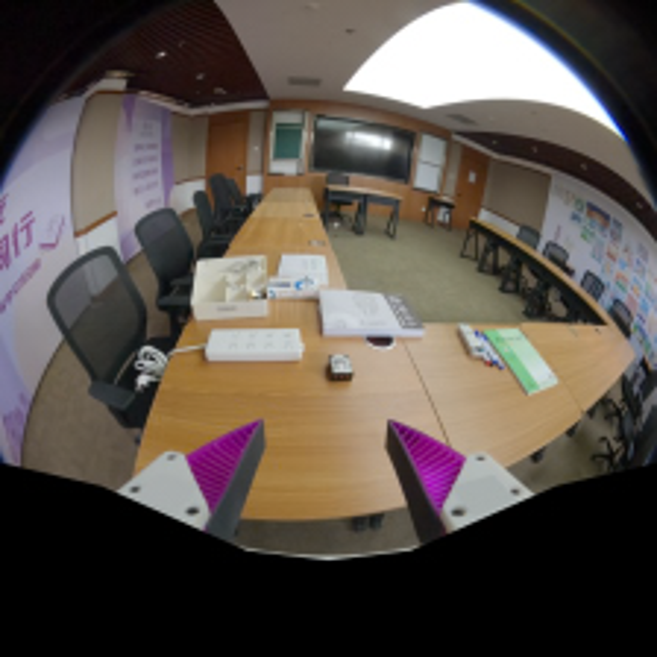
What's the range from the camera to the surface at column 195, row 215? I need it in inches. 171.4
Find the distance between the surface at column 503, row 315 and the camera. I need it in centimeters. 247.0
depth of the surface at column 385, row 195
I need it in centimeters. 365.4
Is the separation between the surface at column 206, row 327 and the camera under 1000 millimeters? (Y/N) Y
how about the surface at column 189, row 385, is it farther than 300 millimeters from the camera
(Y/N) Y
